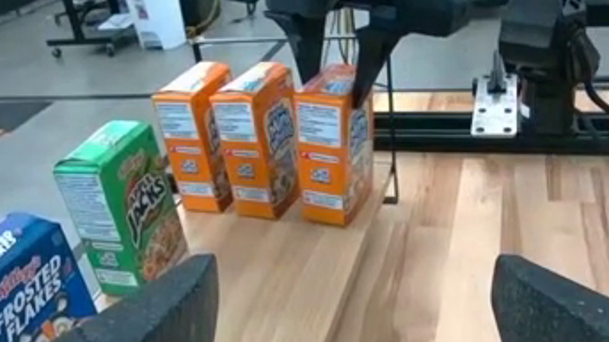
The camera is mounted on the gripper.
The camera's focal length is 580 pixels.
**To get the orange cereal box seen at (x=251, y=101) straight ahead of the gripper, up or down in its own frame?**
down

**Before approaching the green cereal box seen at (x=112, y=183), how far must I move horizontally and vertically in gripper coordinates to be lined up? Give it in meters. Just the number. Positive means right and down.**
[-0.148, 0.087]

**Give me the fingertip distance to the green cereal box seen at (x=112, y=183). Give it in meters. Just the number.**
0.333

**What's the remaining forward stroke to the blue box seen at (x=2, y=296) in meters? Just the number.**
0.170

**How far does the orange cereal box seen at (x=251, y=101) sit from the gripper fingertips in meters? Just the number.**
0.375

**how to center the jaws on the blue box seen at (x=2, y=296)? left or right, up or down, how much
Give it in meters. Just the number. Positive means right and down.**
[-0.174, 0.109]

